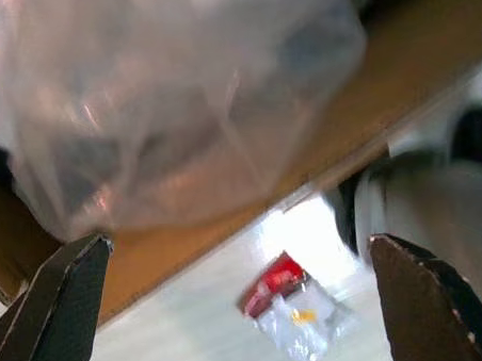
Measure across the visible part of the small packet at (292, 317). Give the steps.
Real span ≈ 11.3 cm
Edge pixels: (272, 340), (321, 286)
Span in the image = sqrt((321 - 272)^2 + (340 - 286)^2) = 73 px
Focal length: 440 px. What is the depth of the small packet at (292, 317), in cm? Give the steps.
Distance = focal length * real span / span in the image = 440 * 11.3 / 73 = 68.1 cm
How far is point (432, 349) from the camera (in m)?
0.08
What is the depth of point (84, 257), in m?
0.09
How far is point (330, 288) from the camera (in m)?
0.66
